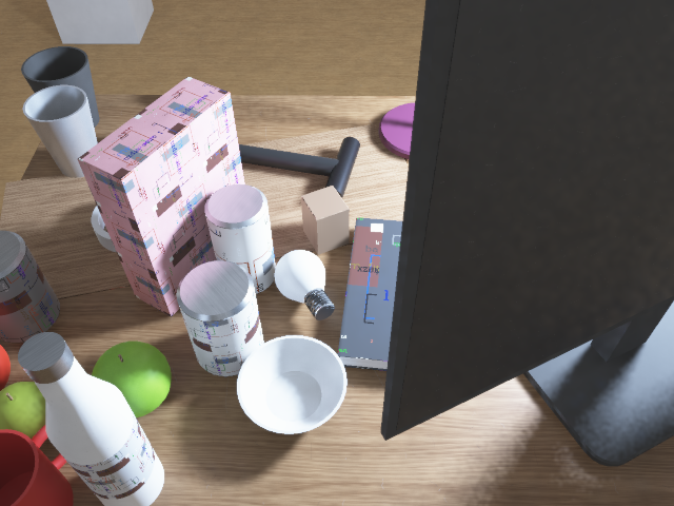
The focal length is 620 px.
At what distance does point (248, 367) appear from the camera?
0.630m

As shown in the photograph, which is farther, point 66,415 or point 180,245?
point 180,245

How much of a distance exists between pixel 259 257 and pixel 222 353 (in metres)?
0.117

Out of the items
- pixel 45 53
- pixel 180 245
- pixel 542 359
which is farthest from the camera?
pixel 45 53

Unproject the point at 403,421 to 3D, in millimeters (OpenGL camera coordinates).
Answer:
(51, -129, -476)

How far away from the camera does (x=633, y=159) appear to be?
1.166 ft

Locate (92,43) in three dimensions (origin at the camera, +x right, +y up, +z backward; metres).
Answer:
(-1.004, 0.857, -2.535)

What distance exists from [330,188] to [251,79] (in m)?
1.747

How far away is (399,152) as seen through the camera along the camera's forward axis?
874 millimetres

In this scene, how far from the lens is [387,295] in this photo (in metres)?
0.695

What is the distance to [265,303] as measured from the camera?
718 millimetres

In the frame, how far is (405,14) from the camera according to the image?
268.0 centimetres

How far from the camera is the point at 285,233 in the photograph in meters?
0.787

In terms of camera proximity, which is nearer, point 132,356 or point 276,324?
point 132,356

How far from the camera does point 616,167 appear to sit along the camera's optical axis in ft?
1.157

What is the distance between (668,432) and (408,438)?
0.826ft

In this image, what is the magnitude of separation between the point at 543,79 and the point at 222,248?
450 millimetres
